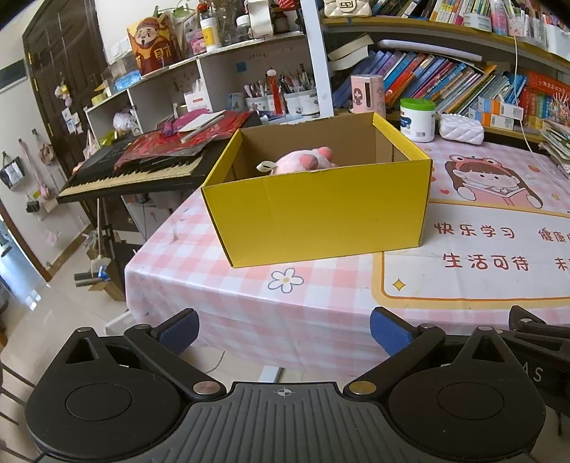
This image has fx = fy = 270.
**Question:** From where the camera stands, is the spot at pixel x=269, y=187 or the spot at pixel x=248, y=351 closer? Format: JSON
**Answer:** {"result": "spot at pixel x=269, y=187"}

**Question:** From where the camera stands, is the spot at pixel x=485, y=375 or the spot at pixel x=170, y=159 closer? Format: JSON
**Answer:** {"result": "spot at pixel x=485, y=375"}

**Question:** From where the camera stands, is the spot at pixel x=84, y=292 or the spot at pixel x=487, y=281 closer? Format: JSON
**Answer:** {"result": "spot at pixel x=487, y=281"}

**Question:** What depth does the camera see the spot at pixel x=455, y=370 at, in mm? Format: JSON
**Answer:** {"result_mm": 59}

